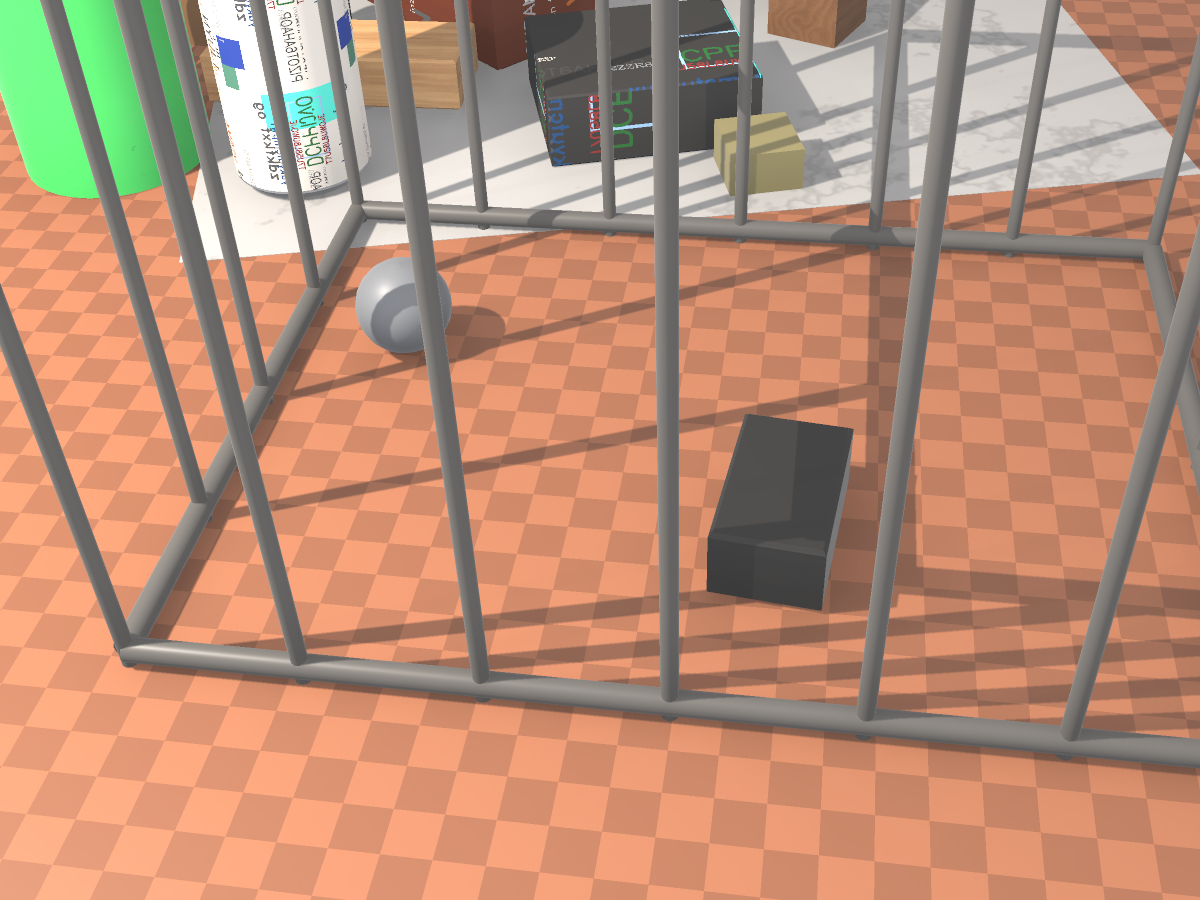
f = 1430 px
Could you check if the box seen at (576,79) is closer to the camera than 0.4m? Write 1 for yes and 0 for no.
0
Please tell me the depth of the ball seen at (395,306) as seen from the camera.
Roughly 0.452m.
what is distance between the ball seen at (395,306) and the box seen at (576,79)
About 0.152m apart.
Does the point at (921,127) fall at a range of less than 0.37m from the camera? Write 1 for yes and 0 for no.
0
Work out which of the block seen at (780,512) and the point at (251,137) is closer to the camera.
The block seen at (780,512) is nearer the lens.
